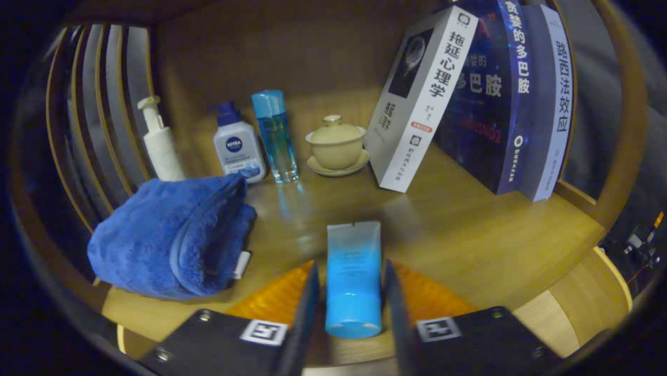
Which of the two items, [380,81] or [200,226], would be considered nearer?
[200,226]

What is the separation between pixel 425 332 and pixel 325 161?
0.241 meters

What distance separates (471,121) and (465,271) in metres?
0.201

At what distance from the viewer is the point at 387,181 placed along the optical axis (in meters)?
0.242

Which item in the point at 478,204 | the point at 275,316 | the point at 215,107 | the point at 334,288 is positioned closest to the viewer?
the point at 275,316

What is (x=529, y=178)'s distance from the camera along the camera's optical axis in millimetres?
185

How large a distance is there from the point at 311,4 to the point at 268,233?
344 mm

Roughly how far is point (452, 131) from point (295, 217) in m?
0.248

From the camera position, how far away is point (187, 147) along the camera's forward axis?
328 mm

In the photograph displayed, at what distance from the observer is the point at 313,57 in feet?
0.909

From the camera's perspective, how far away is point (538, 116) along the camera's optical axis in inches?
5.79

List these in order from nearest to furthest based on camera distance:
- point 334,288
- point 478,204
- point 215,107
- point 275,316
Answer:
point 275,316, point 334,288, point 478,204, point 215,107

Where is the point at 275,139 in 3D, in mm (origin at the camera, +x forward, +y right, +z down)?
(263, -69, -65)

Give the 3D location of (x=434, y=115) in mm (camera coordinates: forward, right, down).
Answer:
(193, 94, -77)

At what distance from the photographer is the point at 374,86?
312 millimetres

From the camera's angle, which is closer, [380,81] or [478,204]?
[478,204]

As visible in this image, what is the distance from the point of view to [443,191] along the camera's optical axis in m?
0.238

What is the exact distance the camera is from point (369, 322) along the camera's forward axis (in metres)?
0.102

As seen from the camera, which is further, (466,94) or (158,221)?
(466,94)

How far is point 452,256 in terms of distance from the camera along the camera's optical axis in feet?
0.523

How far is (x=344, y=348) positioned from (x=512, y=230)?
18.3 centimetres

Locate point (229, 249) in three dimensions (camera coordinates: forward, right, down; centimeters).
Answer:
(17.1, -8.6, 5.8)

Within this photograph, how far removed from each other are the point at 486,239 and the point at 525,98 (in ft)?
0.522
